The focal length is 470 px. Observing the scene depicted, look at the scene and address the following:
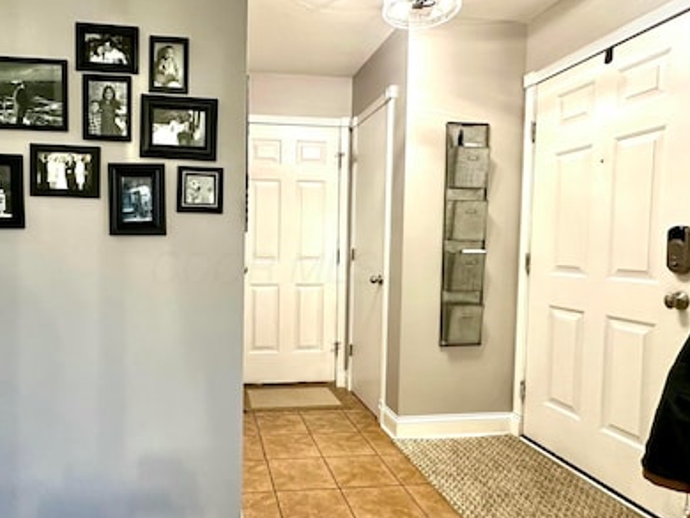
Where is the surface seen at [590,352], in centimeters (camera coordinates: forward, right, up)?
(240, 109, -43)

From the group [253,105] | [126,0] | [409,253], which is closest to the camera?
[126,0]

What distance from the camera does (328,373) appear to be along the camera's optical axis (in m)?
3.62

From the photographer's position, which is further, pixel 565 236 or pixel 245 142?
pixel 565 236

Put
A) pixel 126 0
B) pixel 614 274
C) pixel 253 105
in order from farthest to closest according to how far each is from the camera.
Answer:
pixel 253 105, pixel 614 274, pixel 126 0

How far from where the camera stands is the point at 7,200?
1.28 meters

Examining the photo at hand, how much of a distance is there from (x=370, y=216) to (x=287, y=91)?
1.13 m

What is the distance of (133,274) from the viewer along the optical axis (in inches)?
55.4

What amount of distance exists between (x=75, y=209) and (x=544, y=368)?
7.81ft

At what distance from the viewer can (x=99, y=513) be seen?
1394 mm

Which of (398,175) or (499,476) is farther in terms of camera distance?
(398,175)

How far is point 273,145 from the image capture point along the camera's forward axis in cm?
340

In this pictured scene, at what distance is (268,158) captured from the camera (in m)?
3.39

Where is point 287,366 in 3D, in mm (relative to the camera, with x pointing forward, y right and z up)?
(3533, -463, -817)

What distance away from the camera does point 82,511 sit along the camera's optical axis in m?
1.38

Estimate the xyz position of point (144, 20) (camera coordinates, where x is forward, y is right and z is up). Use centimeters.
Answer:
(138, -63, 74)

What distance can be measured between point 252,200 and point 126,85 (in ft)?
6.59

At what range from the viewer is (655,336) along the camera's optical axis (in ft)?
6.90

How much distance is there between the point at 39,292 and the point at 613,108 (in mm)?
2396

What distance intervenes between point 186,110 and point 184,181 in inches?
8.7

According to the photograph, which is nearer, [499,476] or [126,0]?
[126,0]

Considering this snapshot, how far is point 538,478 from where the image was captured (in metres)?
2.36

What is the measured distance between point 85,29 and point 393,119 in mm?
1823
